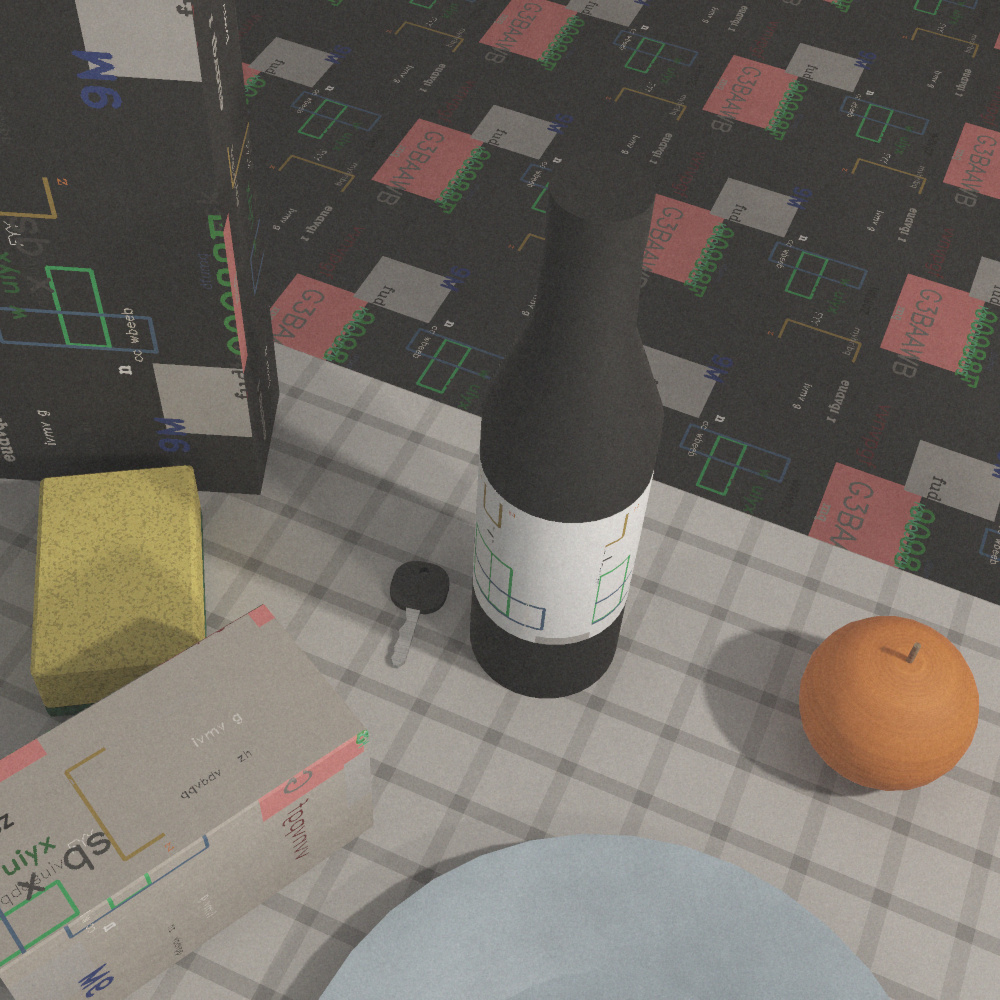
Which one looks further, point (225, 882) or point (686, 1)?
point (686, 1)

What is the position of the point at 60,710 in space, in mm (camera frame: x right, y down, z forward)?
(-167, 80, 537)

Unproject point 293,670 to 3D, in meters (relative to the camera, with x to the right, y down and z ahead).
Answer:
(-0.069, 0.057, 0.474)

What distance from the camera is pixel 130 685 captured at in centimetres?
46.8

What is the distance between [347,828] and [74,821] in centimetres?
10.4

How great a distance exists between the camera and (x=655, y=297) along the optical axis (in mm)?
1567

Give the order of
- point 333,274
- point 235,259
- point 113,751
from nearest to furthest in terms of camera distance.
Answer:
point 113,751, point 235,259, point 333,274

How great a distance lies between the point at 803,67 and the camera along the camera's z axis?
1.84 m

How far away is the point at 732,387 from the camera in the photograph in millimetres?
1489

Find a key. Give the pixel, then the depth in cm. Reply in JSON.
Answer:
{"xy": [416, 599], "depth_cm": 57.8}

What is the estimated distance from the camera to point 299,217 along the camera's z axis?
5.316 ft

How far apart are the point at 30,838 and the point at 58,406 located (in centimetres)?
20.0

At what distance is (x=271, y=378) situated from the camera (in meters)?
0.62

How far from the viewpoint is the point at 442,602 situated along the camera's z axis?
0.58 m

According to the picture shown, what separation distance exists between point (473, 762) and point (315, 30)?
150.6 cm

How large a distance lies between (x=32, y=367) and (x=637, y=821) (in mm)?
291

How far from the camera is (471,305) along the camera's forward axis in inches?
60.85

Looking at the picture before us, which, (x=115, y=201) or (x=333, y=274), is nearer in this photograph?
(x=115, y=201)
